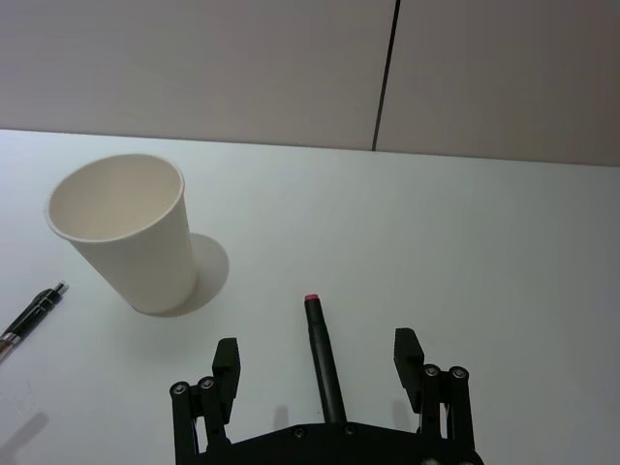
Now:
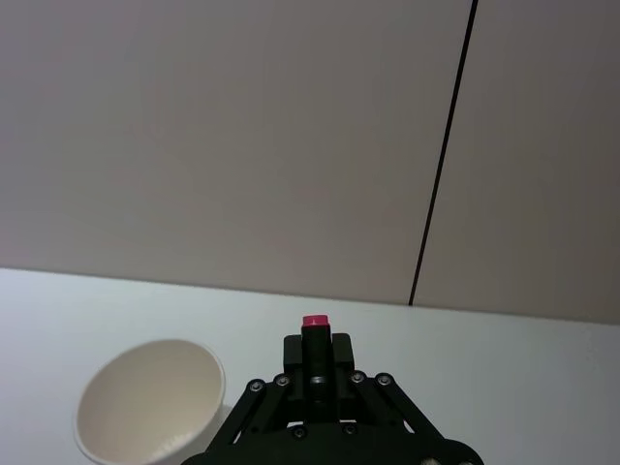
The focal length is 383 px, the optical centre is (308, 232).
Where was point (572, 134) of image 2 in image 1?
out of view
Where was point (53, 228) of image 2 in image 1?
[21, 101]
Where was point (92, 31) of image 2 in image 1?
out of view
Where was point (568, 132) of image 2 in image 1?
out of view
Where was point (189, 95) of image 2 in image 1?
out of view
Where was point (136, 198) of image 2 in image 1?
[100, 64]
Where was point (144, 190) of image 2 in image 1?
[108, 54]
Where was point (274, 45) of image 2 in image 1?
out of view
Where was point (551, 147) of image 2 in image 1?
out of view
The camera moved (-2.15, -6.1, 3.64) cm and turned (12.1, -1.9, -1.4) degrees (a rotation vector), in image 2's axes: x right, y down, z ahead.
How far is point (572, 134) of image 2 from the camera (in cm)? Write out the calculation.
In image 1: out of view, so can't triangulate
Depth ≈ 31.4 cm
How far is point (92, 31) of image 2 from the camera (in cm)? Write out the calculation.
In image 1: out of view, so can't triangulate
Depth ≈ 31.5 cm
